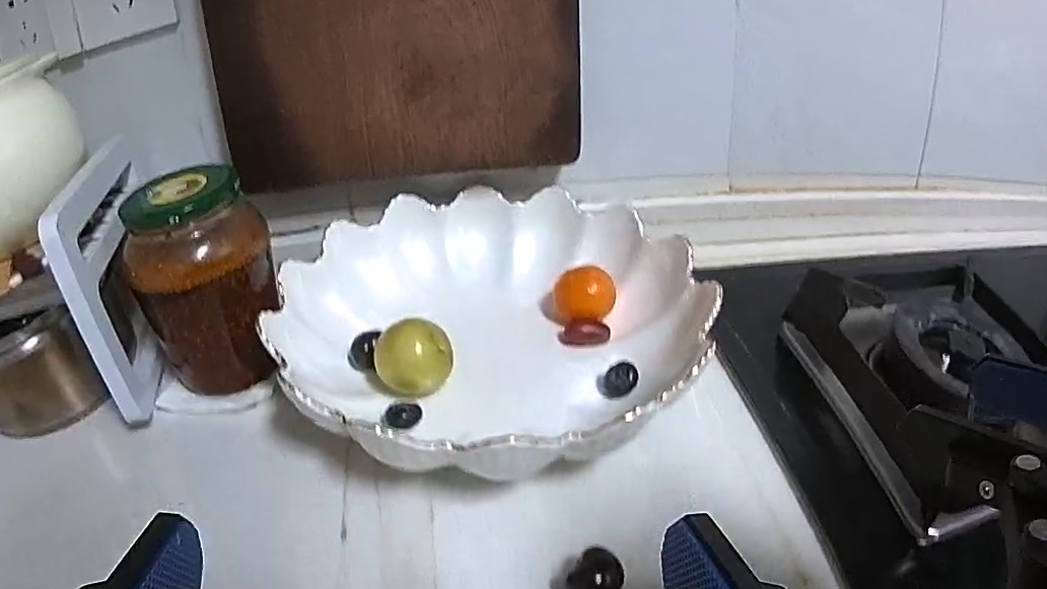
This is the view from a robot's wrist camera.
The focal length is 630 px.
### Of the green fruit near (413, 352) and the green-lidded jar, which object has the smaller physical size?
green fruit

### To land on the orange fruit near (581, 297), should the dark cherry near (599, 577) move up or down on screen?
up

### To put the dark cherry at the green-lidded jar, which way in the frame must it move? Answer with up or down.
up

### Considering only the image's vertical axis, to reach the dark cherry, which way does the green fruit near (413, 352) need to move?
down

